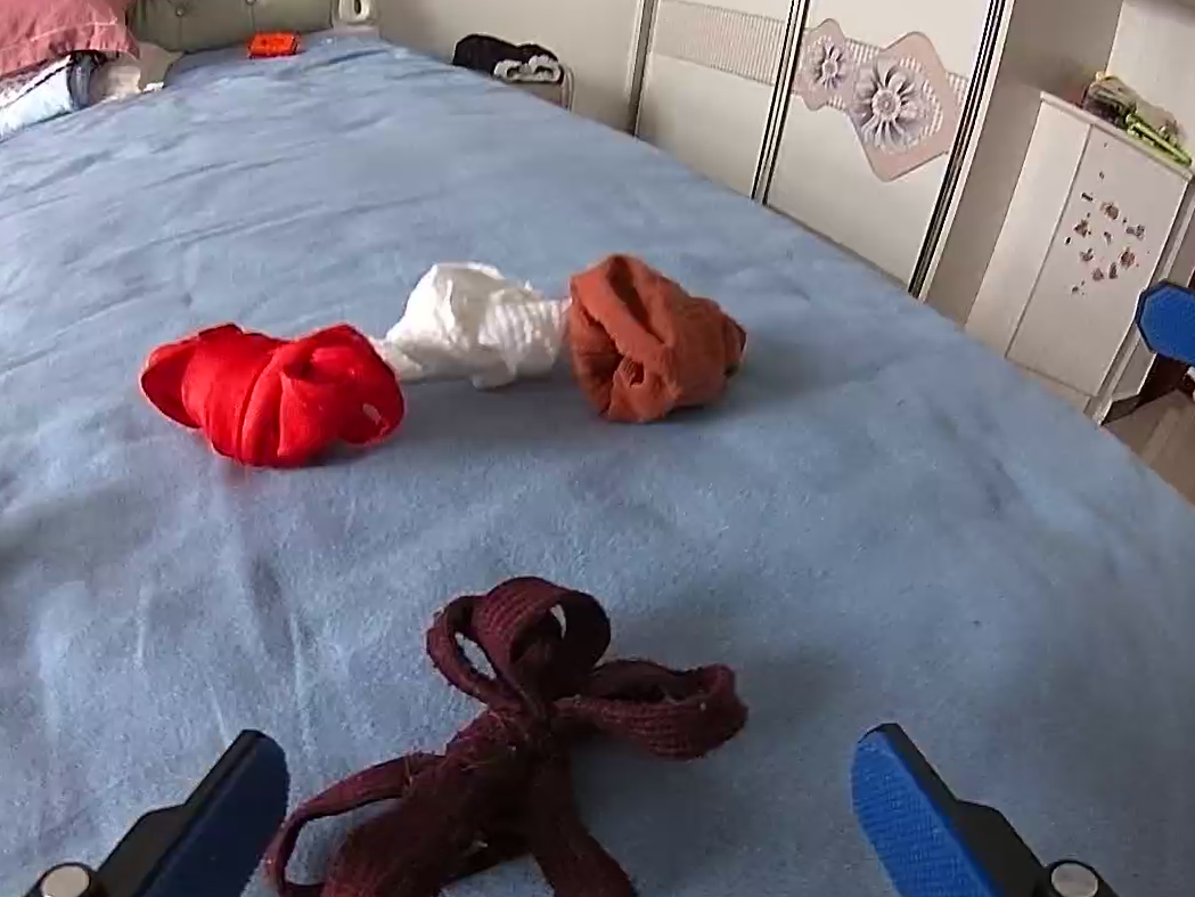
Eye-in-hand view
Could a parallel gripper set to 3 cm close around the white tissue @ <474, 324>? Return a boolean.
False
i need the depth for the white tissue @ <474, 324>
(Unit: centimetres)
22.9 cm.
